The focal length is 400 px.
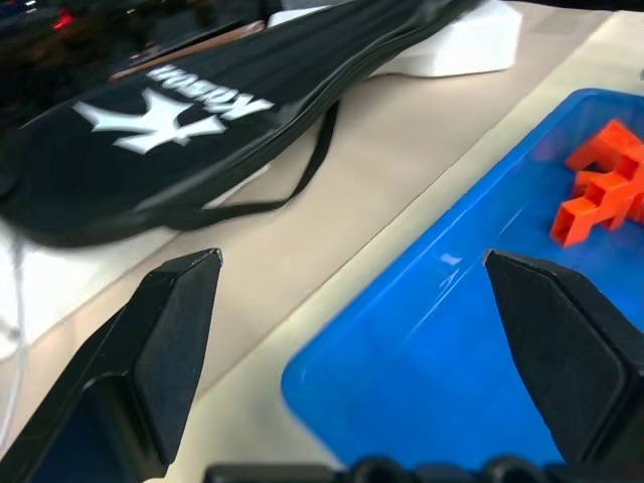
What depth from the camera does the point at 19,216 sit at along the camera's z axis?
0.243 metres

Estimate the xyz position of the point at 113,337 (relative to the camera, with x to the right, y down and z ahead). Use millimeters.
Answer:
(-33, 15, 63)

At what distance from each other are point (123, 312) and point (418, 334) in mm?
201

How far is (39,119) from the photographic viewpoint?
0.325 meters

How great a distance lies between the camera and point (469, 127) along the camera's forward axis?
1.323ft

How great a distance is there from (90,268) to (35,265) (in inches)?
1.21

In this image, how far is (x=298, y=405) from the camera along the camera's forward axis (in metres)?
0.170

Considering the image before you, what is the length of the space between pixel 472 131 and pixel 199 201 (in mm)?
288

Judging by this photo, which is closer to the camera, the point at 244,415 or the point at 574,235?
the point at 244,415

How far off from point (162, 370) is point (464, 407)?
0.609 ft

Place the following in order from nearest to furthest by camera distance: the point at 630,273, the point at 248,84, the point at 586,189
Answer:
the point at 630,273, the point at 586,189, the point at 248,84

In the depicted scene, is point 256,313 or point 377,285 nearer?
point 377,285

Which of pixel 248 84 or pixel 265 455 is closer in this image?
pixel 265 455

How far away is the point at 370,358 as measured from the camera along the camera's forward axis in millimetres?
215

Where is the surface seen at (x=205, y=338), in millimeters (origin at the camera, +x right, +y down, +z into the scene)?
(-26, 21, 90)

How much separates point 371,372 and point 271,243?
13.8 centimetres

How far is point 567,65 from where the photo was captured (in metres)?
0.478

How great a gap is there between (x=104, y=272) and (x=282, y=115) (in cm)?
16.4

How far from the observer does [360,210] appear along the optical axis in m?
0.332

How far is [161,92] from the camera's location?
0.332 m

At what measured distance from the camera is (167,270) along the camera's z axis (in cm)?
7.9

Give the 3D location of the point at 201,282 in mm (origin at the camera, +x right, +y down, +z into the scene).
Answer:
(-26, 8, 88)

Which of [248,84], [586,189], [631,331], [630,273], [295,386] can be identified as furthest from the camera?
[248,84]
